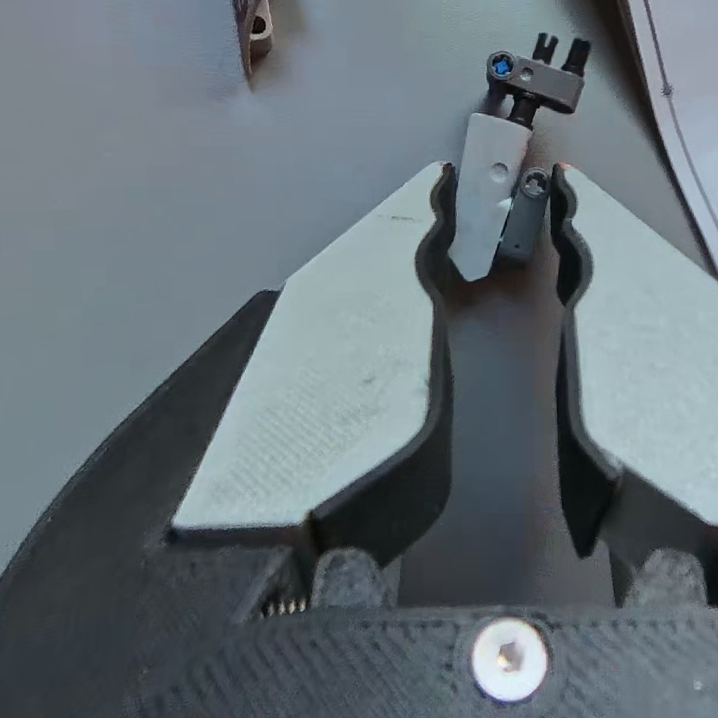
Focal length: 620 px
closer: the blue connector at (x=502, y=68) or pixel (x=329, y=378):
pixel (x=329, y=378)
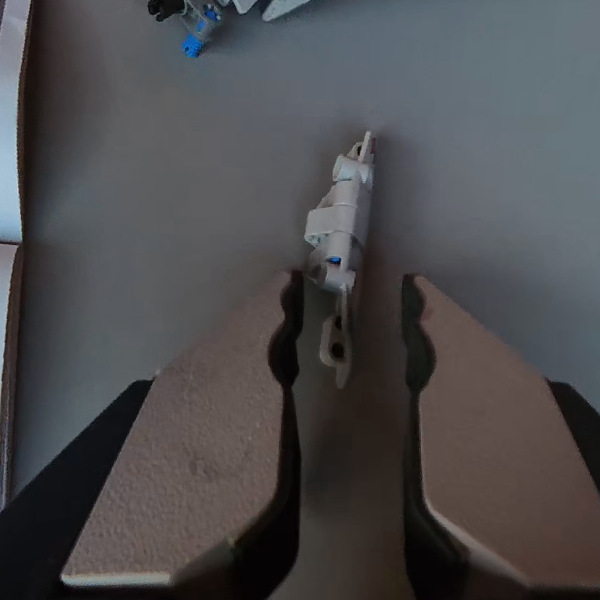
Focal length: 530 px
closer: pixel (x=111, y=290) or the plain grey table at (x=476, y=118):
pixel (x=111, y=290)
